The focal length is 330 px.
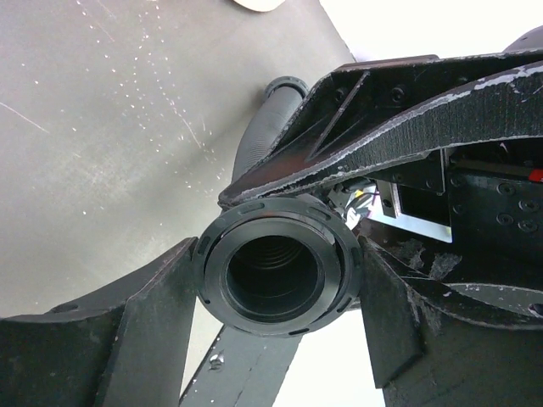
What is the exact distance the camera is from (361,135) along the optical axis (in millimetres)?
121

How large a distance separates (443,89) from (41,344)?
5.11 inches

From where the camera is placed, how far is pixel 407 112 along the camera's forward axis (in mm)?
107

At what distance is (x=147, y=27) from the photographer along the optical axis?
0.371 meters

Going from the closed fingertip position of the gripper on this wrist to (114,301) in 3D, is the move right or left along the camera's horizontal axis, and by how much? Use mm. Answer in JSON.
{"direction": "left", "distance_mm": 40}

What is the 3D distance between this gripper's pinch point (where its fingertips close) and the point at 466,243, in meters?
0.088

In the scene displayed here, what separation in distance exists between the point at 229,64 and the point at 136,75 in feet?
0.446

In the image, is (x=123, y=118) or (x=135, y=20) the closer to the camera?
(x=123, y=118)

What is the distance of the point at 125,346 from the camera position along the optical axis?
0.254 ft

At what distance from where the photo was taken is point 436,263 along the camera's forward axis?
0.496 feet

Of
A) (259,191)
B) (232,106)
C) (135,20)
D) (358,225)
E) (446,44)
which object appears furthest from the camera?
(446,44)

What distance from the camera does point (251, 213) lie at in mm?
126

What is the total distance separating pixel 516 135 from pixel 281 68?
46.3 cm

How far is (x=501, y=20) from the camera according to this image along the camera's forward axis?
53.9cm

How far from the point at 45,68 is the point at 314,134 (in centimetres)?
28.9

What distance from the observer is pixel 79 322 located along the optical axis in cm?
6.0

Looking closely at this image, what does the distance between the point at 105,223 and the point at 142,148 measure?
8.7 cm

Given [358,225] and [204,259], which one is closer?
[204,259]

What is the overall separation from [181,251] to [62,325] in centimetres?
7.1

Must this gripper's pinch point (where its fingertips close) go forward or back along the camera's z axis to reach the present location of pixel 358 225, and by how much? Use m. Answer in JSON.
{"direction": "forward", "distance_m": 0.044}

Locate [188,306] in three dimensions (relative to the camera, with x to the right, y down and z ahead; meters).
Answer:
(-0.034, 0.040, 0.129)

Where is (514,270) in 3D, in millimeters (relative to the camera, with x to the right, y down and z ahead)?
(100, 28, 137)

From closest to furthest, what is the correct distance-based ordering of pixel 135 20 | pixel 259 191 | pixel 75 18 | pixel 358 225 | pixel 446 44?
pixel 259 191 < pixel 358 225 < pixel 75 18 < pixel 135 20 < pixel 446 44

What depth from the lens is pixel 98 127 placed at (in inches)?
12.65

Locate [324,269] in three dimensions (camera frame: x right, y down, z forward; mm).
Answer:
(20, 27, 136)

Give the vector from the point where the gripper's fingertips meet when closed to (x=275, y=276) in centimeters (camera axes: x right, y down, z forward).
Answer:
(-0.1, 1.5, 0.9)
